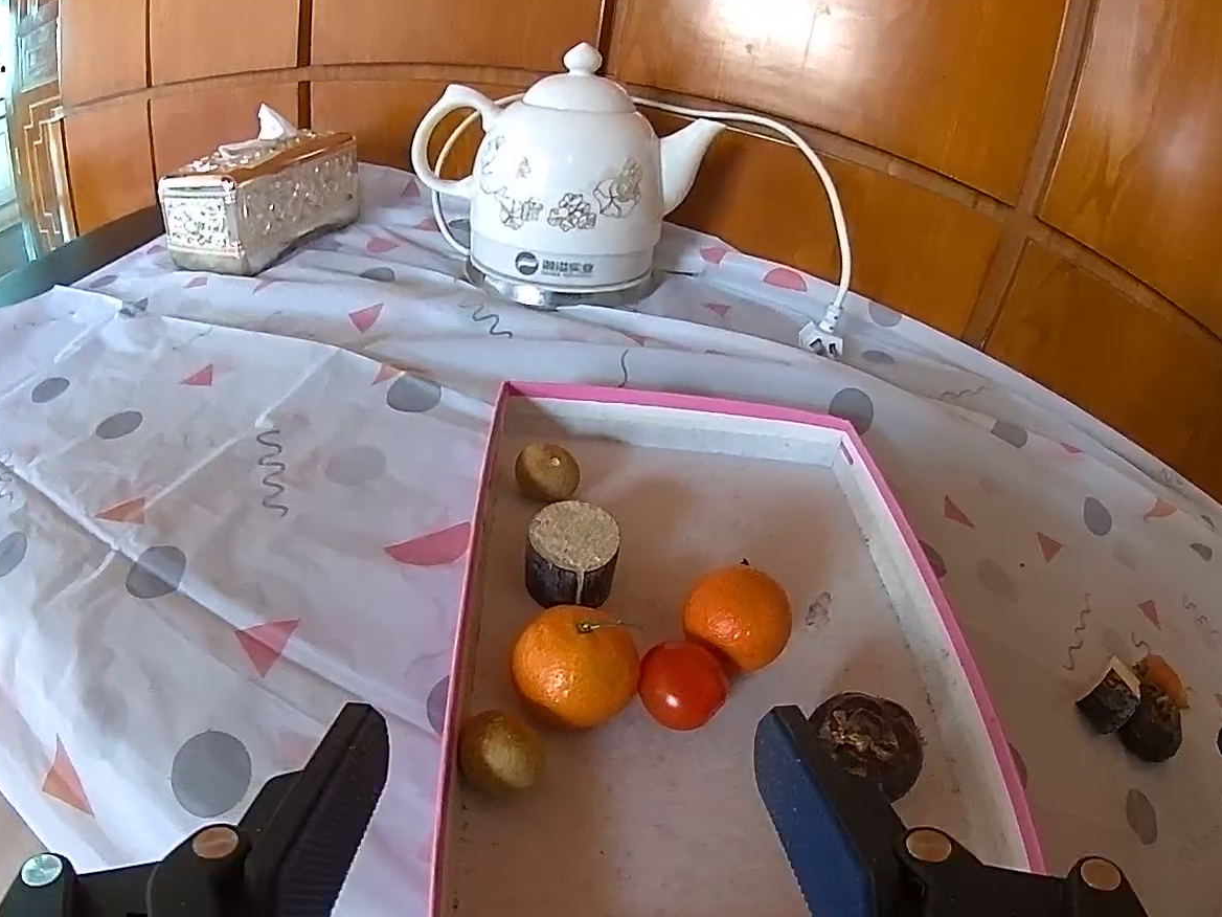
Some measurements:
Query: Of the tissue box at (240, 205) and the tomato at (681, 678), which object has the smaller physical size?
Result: The tomato
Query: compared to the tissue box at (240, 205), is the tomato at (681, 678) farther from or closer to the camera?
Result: Closer
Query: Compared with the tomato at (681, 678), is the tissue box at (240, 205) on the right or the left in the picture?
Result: Left
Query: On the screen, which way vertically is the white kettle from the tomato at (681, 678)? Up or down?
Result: Up
